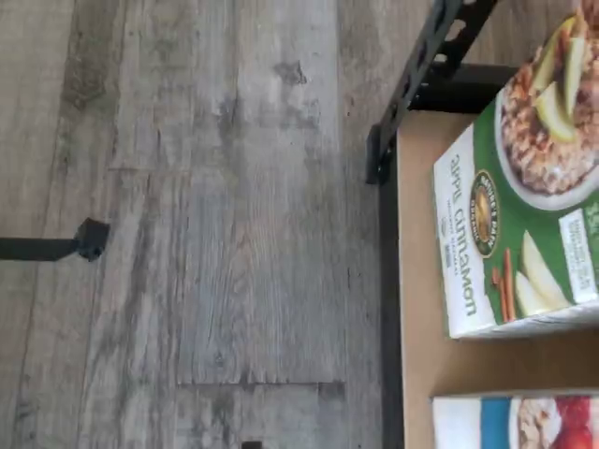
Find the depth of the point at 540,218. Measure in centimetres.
Roughly 26.3 centimetres.
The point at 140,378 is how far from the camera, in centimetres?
Roughly 43.7 centimetres.
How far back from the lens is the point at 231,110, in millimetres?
Roughly 510 millimetres.
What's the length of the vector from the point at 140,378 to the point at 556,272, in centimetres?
Roughly 31.6 centimetres.
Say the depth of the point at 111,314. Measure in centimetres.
Roughly 44.9 centimetres.
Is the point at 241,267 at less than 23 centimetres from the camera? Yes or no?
No.
